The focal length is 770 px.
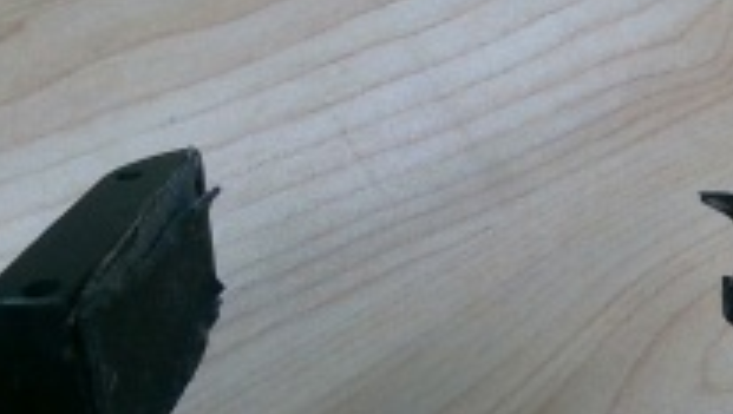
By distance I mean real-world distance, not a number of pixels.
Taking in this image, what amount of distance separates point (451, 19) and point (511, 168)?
3.8 cm

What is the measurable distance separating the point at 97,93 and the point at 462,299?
0.08 m

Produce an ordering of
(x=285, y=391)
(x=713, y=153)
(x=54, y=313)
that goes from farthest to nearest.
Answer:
1. (x=713, y=153)
2. (x=285, y=391)
3. (x=54, y=313)

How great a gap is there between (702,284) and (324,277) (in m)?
0.07

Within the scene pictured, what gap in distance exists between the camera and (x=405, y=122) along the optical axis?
15.7 cm

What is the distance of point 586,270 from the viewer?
0.14 m

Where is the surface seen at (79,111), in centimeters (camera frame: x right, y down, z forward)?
(-5.6, -1.9, 15.7)

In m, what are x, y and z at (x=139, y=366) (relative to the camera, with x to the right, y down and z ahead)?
(-0.024, 0.017, 0.084)

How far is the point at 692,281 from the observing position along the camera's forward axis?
0.14m

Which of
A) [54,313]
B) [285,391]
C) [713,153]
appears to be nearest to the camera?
[54,313]

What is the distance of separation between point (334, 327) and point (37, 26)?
0.09m

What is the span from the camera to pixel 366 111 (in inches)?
6.24

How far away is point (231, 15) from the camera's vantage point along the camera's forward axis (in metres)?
0.17

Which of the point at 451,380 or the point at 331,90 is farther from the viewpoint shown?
the point at 331,90

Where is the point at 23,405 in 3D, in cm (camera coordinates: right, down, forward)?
(-3.2, 1.9, 7.5)

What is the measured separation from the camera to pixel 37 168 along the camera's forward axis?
152 mm

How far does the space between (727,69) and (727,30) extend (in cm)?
1.1

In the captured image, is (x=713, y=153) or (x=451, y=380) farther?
(x=713, y=153)

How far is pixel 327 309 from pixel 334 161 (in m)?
0.03

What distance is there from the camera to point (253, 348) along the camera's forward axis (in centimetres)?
13.7

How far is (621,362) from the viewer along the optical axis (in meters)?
0.14

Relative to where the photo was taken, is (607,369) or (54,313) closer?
(54,313)

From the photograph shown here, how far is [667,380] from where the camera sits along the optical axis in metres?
0.14
